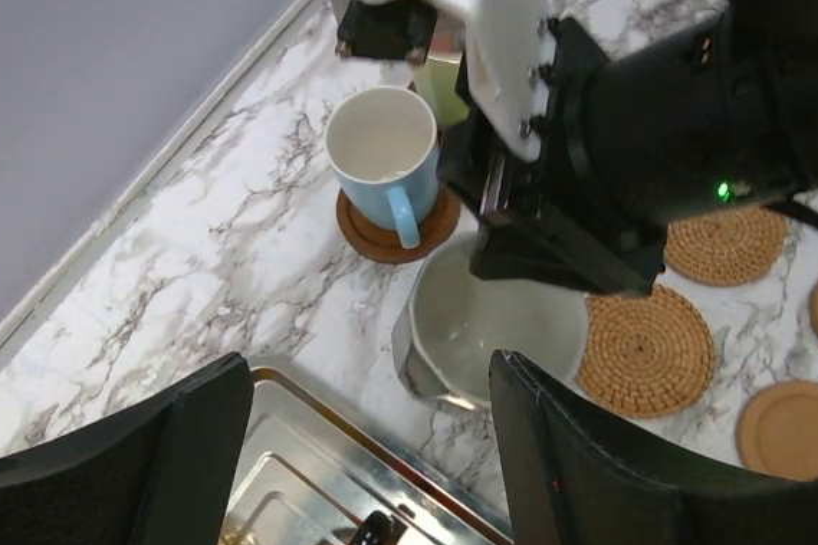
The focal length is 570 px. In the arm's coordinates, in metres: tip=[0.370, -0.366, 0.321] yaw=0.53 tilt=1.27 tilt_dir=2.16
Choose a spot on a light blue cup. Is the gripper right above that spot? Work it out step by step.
Light blue cup: pixel (380, 138)
Going straight down, the gripper lands at: (453, 467)
Error right in the picture: about -0.043 m
Error up in the picture: about 0.248 m
Picture right, in the arm's axes = (cos(yaw), sin(yaw)) = (cos(0.53), sin(0.53)) = (0.863, 0.506)
Picture up, in the arm's axes = (-sin(yaw), cos(yaw)) = (-0.506, 0.863)
Move = error right * picture right + error up * picture up = -0.043 * (0.863, 0.506) + 0.248 * (-0.506, 0.863) = (-0.163, 0.192) m
Goal = tip + move = (0.370, -0.366) + (-0.163, 0.192) = (0.207, -0.174) m
Distance to move = sqrt((-0.163)^2 + 0.192^2) = 0.252 m
Lined up (within 0.02 m)? 0.252 >= 0.02, so no
